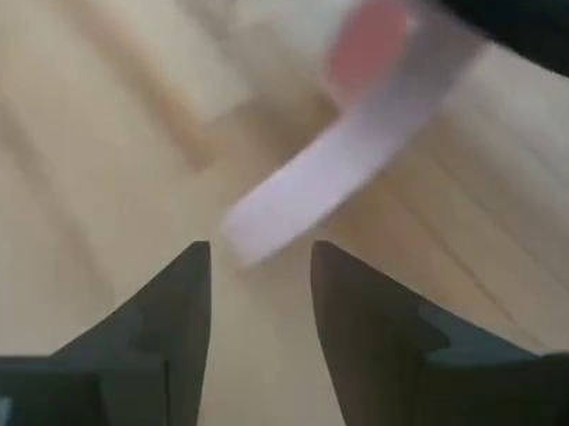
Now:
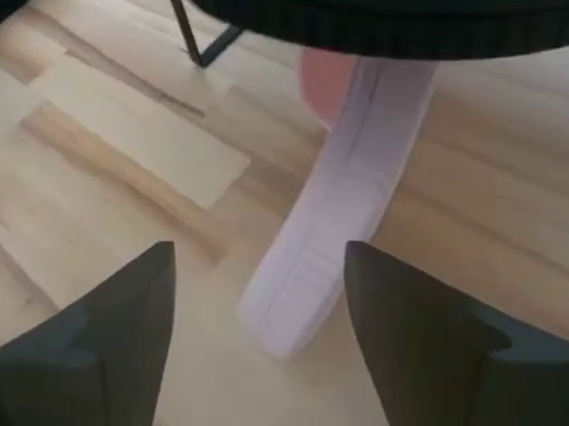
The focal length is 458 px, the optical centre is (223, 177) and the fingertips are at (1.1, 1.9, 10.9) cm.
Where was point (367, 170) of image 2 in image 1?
[362, 148]
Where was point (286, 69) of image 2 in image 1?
[315, 24]
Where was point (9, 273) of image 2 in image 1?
out of view
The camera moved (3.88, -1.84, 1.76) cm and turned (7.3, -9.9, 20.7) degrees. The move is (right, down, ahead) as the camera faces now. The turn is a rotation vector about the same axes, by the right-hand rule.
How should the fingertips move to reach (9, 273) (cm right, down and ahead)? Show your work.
Same point in image 1: out of view, so can't triangulate
Depth ~ 27.0 cm
Right of the camera ~ -12.8 cm
Down from the camera ~ 5.7 cm
From the fingertips = (right, down, depth) - fingertips = (-12.8, 5.7, 27.0) - (1.1, 1.9, 10.9) = (-13.9, 3.8, 16.1) cm
Would closing now pinch that exact spot? no
